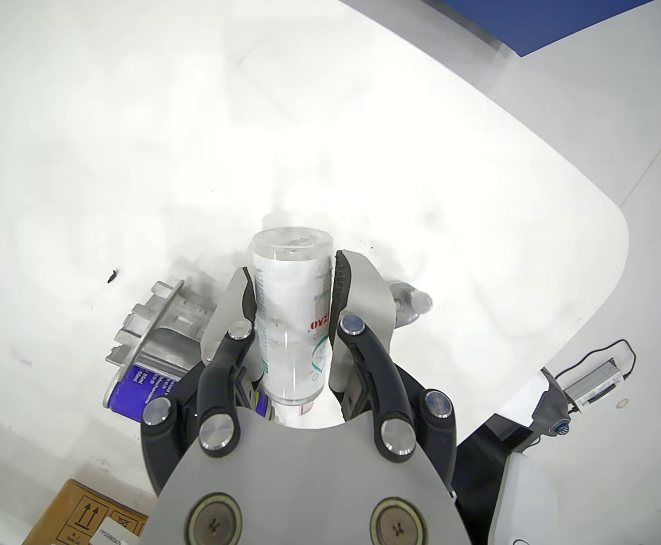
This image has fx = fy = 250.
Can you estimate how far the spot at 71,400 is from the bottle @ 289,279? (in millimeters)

238 millimeters

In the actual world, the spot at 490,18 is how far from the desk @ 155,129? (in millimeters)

837 millimeters

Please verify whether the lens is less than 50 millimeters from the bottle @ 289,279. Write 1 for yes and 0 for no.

0

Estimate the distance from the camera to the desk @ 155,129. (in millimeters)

119 millimeters

